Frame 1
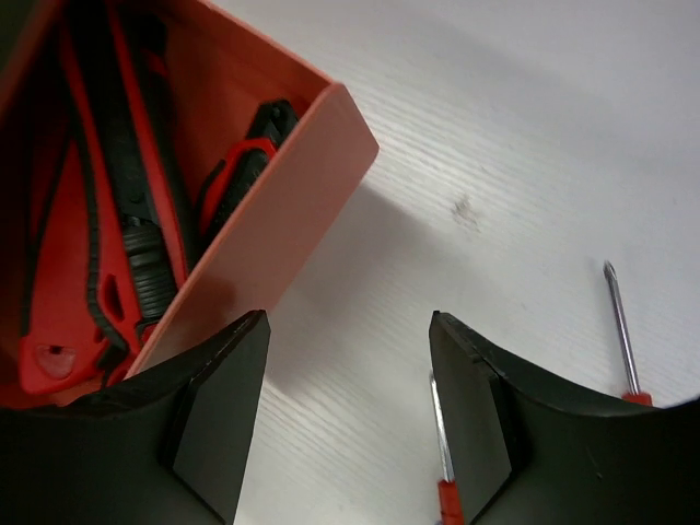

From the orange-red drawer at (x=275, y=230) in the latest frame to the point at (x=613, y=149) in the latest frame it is 17.3 cm.
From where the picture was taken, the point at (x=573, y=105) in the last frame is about 21.7 cm away.
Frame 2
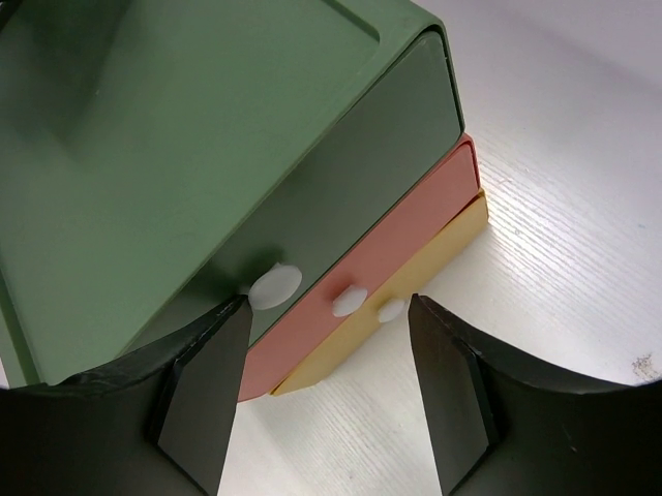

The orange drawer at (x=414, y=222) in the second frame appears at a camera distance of 20.5 cm.
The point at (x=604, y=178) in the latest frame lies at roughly 27.4 cm from the camera.
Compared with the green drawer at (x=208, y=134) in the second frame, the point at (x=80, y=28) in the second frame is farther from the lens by 4.5 cm.
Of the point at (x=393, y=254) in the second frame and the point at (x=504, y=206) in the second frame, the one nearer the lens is the point at (x=393, y=254) in the second frame.
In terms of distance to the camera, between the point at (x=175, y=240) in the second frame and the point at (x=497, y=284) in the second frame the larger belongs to the point at (x=497, y=284) in the second frame.
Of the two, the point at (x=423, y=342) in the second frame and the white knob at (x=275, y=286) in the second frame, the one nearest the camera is the point at (x=423, y=342) in the second frame.
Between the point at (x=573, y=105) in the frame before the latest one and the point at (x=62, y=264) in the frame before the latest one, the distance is 25.7 cm.
